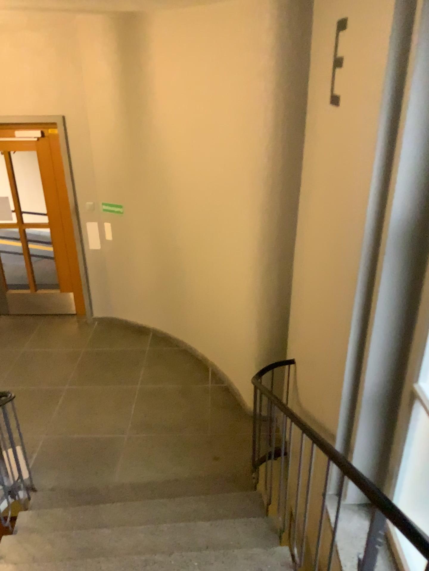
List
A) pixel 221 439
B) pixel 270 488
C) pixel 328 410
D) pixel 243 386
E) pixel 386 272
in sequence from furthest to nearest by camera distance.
pixel 243 386 → pixel 221 439 → pixel 270 488 → pixel 328 410 → pixel 386 272

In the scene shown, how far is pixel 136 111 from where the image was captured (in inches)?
183

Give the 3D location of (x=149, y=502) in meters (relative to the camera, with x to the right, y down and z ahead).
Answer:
(-0.44, 1.52, 3.21)

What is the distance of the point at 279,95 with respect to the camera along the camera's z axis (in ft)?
10.4

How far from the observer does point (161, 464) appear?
3.78m

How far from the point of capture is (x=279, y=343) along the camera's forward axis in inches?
154

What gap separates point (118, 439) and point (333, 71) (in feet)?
10.8

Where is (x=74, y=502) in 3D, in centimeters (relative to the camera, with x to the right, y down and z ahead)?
(-96, 152, 322)

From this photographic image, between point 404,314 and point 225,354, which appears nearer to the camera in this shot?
point 404,314

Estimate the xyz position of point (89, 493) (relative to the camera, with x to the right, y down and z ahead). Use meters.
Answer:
(-0.88, 1.52, 3.35)

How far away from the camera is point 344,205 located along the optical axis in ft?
7.38

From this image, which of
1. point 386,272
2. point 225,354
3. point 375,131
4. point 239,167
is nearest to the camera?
point 375,131

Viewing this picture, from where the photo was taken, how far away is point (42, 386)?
4.73 metres

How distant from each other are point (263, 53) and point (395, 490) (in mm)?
2689

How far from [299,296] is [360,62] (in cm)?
167

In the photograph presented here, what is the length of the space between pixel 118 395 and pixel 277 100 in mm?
3069

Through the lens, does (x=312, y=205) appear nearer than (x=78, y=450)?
Yes

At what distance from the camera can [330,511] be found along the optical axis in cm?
246

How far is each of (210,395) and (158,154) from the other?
2427 millimetres

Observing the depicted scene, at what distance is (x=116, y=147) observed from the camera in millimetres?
4949

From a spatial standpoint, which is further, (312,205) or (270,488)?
(270,488)

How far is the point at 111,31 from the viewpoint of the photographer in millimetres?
4559

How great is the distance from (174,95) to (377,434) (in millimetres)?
3289
